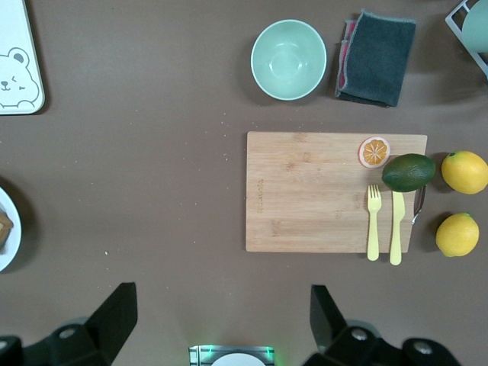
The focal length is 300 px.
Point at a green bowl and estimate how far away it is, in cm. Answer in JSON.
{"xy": [288, 56], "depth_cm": 49.8}
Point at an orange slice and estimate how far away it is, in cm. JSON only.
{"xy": [375, 149], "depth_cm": 53.3}
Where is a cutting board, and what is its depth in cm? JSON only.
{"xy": [307, 179], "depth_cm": 55.3}
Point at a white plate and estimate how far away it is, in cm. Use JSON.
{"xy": [9, 249], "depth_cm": 58.1}
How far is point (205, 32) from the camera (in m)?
0.504
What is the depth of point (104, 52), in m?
0.514
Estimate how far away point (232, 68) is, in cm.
51.8
